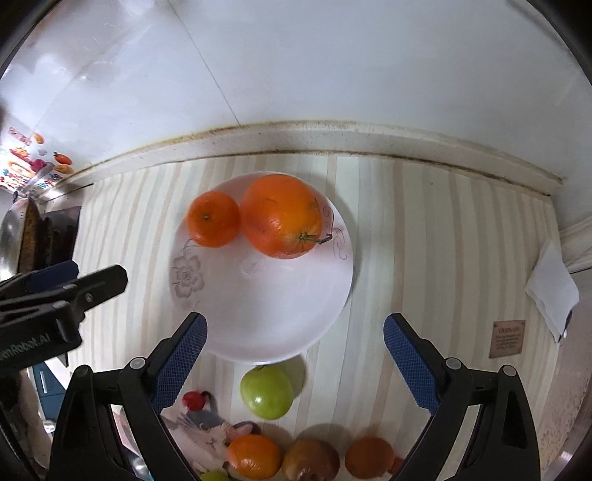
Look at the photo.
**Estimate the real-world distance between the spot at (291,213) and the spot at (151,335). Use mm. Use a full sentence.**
The direct distance between the spot at (291,213) and the spot at (151,335) works out to 258 millimeters.

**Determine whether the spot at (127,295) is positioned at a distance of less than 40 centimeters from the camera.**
yes

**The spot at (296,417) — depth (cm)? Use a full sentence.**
Seen from the camera, the spot at (296,417) lies at a depth of 20.9 centimeters.

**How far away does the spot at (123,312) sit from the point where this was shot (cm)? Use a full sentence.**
The estimated depth of the spot at (123,312) from the camera is 27.6 centimeters.

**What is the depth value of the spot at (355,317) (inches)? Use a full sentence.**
Relative to the camera, the spot at (355,317) sits at a depth of 8.9 inches.

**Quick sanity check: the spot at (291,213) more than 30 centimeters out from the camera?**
no

